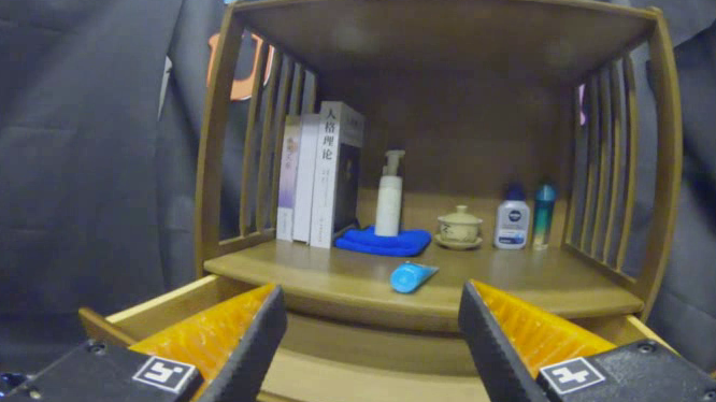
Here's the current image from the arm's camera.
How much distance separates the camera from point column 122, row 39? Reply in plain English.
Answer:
Estimated at 85.0 cm.
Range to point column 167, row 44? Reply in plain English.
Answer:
Depth: 104.6 cm.
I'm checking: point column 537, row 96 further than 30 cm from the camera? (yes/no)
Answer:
Yes
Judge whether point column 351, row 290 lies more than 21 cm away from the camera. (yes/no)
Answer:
Yes
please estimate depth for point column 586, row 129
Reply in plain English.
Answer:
About 50.1 cm.
